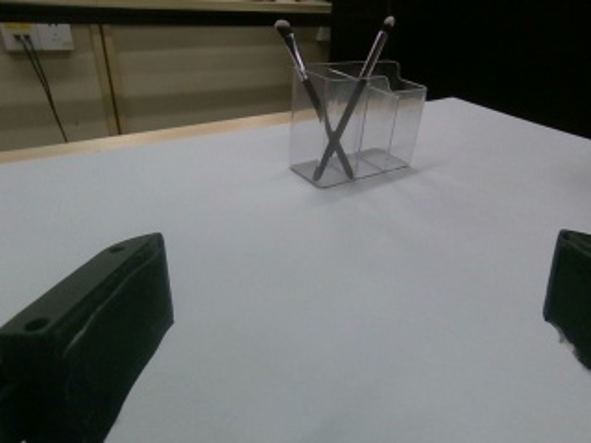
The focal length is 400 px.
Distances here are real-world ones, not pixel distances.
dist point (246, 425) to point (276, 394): 2.0 cm
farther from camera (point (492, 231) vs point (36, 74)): point (36, 74)
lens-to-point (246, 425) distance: 17.5 cm
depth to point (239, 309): 23.7 cm
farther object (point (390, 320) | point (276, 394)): point (390, 320)
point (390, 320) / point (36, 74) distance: 139.2 cm
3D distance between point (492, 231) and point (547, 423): 17.8 cm
